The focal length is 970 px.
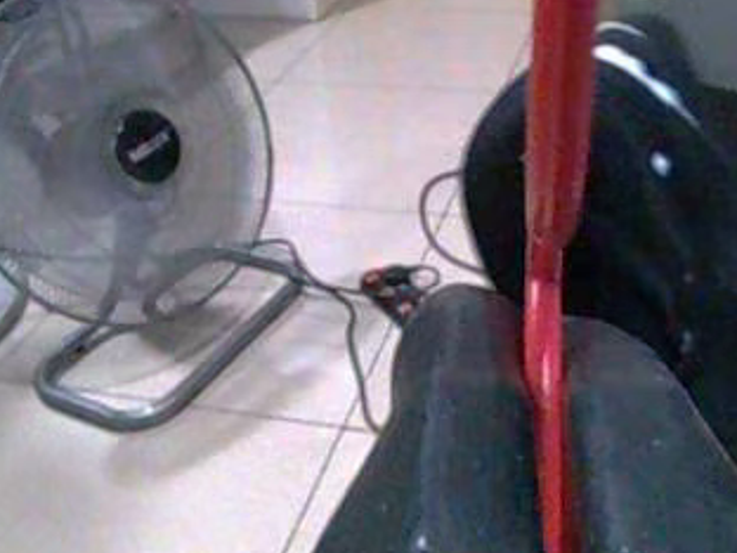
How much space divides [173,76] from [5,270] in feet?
1.047

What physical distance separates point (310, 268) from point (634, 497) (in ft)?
4.646

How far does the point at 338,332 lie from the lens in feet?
4.434

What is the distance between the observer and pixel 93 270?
1.206m

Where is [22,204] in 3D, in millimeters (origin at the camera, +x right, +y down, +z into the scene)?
(-399, -83, 1140)

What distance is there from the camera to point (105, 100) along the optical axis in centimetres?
118.7

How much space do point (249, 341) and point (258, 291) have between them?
117mm

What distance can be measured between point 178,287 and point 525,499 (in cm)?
124.8

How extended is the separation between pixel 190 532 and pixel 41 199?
42.2cm

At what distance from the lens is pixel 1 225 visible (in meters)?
1.124

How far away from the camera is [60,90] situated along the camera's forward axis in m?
1.151

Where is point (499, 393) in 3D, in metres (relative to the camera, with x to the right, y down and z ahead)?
(0.010, 0.009, 0.071)

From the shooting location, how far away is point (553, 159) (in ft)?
0.233

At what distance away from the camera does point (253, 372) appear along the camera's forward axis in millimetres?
1299

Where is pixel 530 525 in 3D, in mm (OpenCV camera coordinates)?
(10, 16, 61)

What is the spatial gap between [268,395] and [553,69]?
121.4 centimetres

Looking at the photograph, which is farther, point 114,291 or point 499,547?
point 114,291

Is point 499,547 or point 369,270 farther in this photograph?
point 369,270

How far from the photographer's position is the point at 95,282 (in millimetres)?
1211

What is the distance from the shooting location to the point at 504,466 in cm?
6.4
